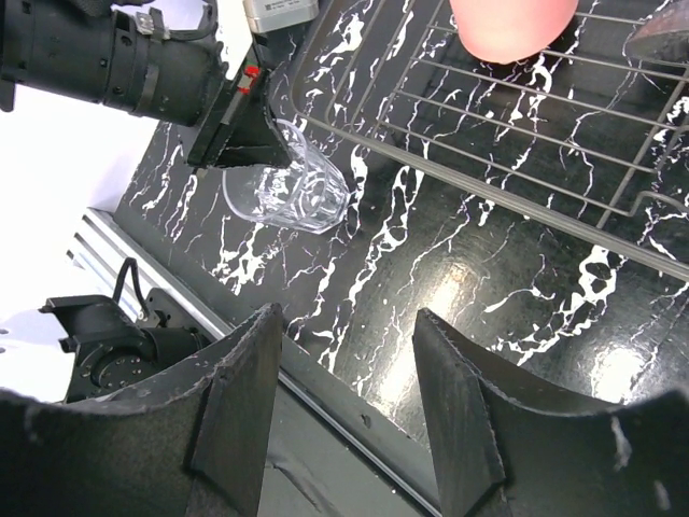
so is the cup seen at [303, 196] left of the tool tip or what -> Yes.
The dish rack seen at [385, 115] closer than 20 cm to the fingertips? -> No.
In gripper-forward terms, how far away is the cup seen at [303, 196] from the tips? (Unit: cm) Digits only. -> 17.9
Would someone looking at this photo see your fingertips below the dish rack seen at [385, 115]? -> Yes.
